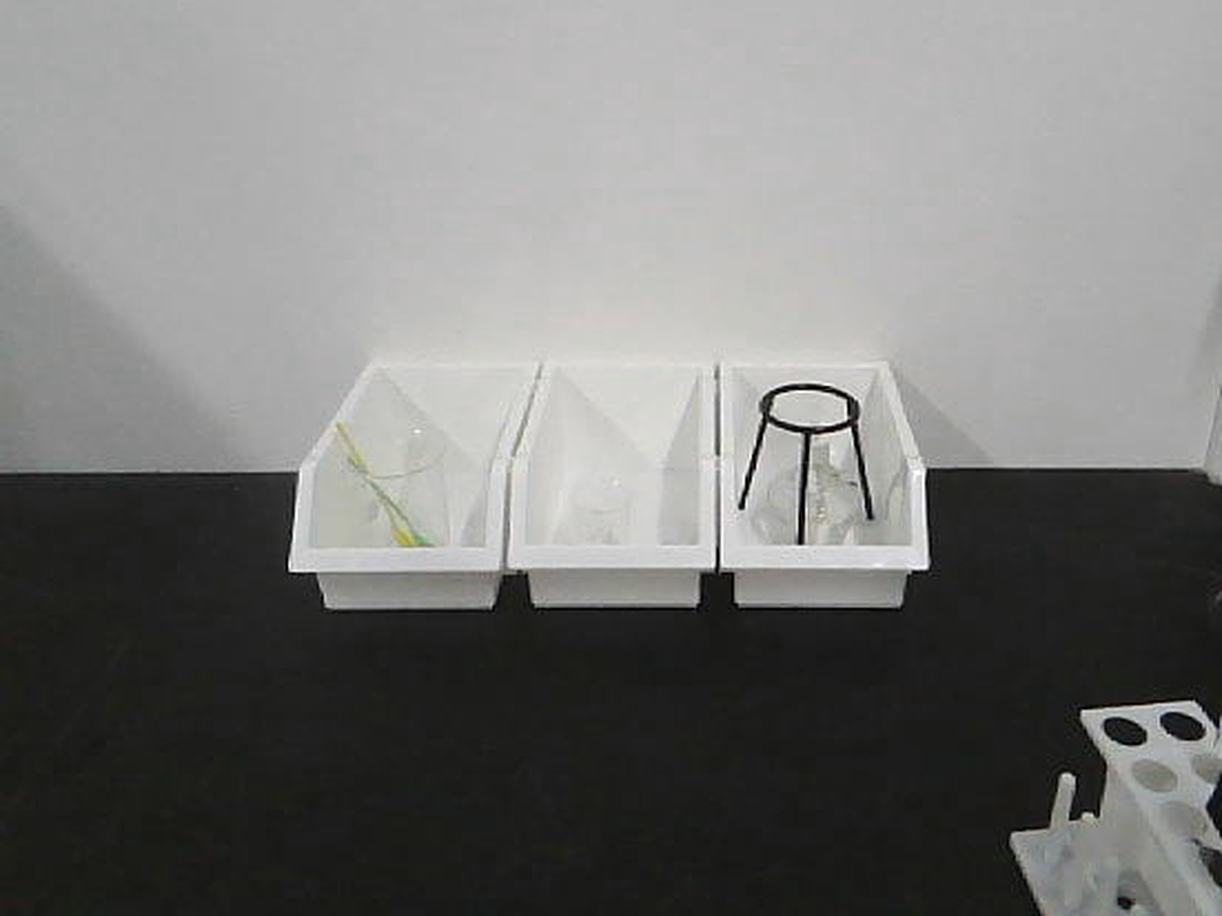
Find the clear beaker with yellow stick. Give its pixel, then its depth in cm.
(406, 486), 99.0 cm
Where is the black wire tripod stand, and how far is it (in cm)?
(768, 395), 98.9 cm
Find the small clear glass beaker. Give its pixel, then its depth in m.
(602, 500), 0.970 m
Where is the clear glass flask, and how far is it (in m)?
(834, 515), 0.920 m
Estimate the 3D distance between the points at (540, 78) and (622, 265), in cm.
17.0
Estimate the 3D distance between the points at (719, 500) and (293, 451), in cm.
45.4
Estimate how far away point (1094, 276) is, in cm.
96.4
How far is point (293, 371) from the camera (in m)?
0.998
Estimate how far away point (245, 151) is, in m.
0.919
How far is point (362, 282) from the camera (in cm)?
95.6
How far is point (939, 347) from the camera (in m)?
0.981
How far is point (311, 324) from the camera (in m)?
0.975
